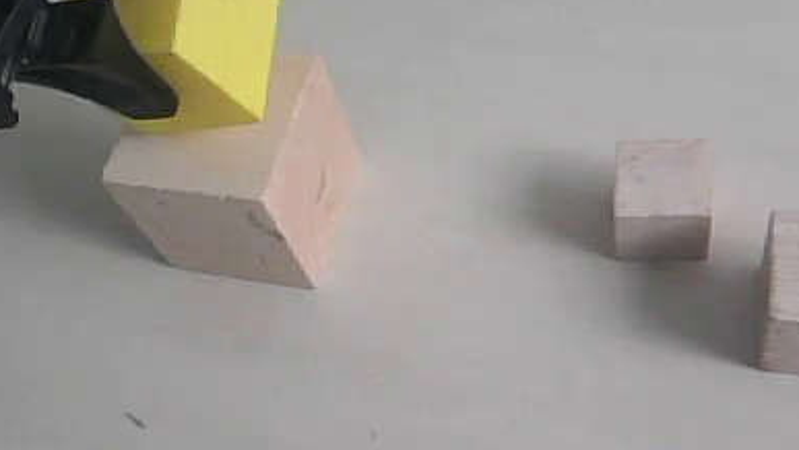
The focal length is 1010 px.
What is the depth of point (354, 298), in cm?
48.6
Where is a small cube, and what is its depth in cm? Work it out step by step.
Position in the image: (661, 197)
Edge pixels: (661, 141), (661, 259)
Size in the image = 259 − 141 = 118 px
Real size ≈ 5.2 cm
Depth = focal length × real size / size in the image = 1010 × 5.2 / 118 = 44.5 cm
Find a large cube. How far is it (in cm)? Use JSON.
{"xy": [236, 188], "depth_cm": 42.8}
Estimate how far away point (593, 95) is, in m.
0.514
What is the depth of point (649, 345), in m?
0.443
